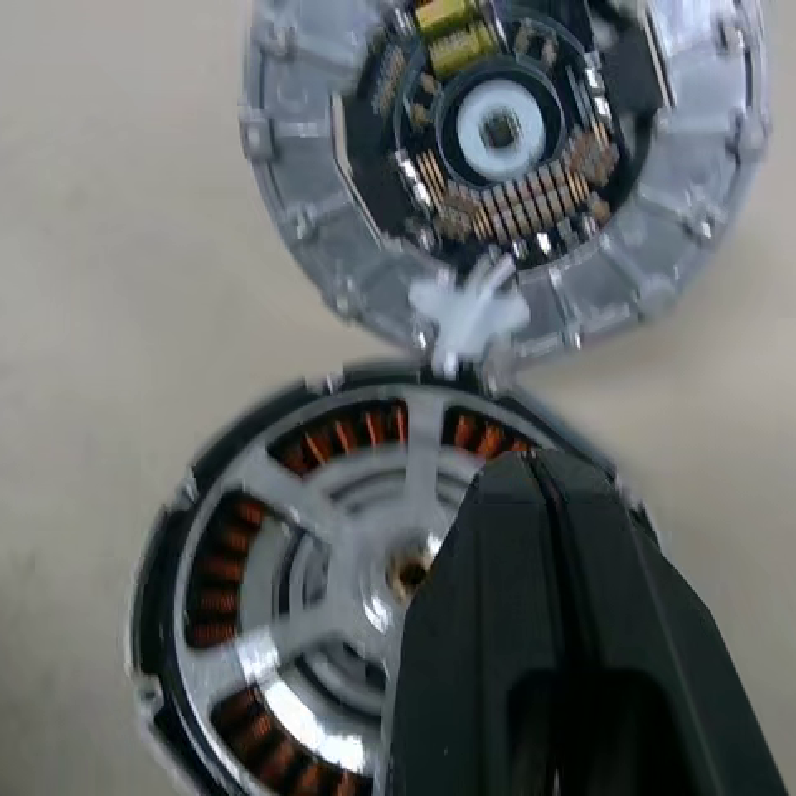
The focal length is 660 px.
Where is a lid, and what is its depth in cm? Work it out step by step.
Location: (431, 140)
Edges: (259, 182), (747, 182)
Span in pixels = 747 - 259 = 488 px
Real span ≈ 9.3 cm
Distance = focal length · real span / span in pixels = 660 · 9.3 / 488 = 12.6 cm
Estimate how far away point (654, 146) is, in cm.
12.4
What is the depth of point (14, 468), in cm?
14.7
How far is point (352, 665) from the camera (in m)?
0.107
